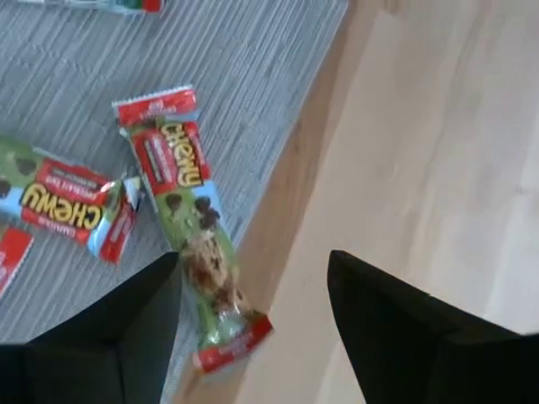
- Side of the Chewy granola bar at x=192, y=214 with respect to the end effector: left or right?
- Left.
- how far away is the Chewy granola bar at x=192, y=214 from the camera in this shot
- 178 millimetres.
